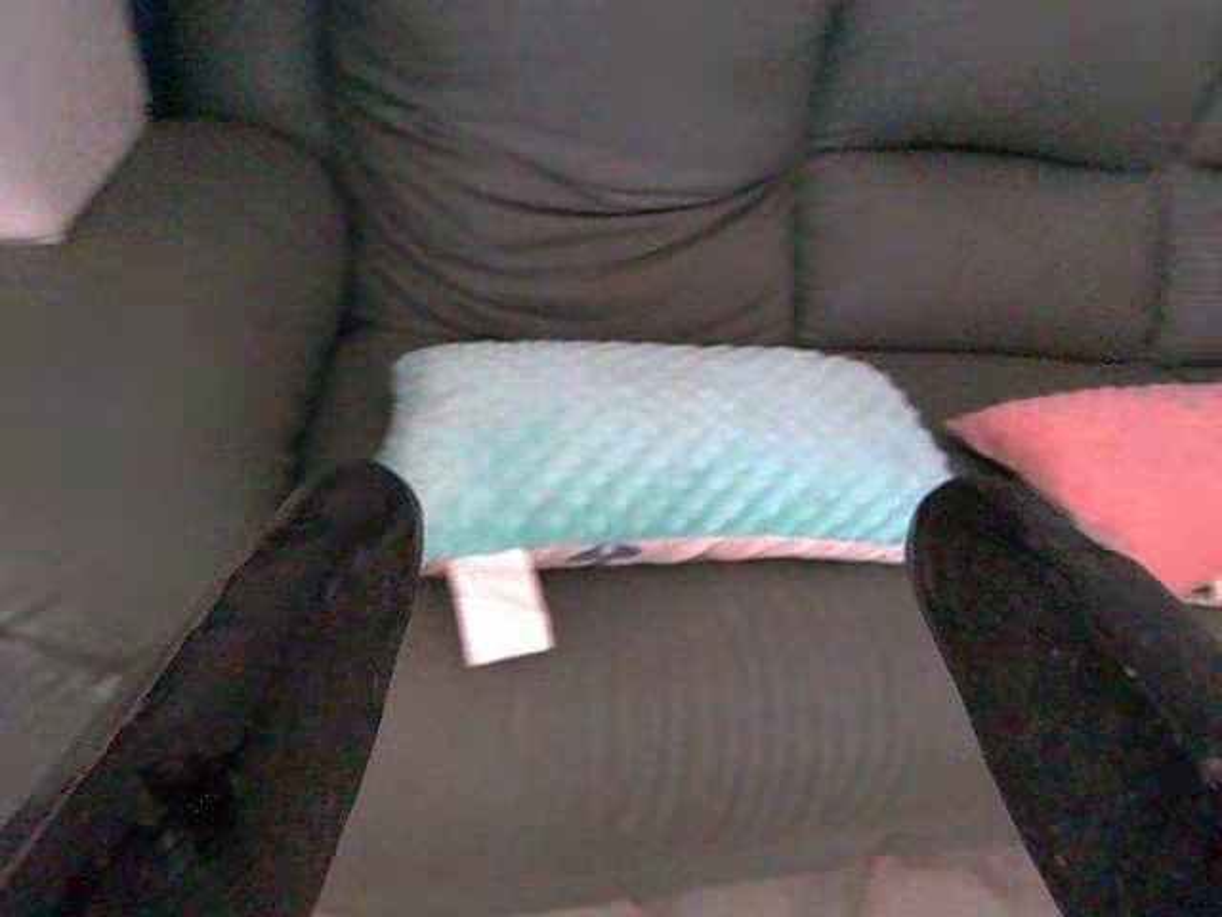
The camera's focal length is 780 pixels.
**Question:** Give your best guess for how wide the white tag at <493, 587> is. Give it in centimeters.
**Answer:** 5.0 centimeters.

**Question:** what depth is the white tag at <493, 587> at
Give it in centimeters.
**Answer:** 46.6 centimeters.

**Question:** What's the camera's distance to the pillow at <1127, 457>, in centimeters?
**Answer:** 66.1 centimeters.

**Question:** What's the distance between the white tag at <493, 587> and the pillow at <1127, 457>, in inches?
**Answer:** 21.7 inches.

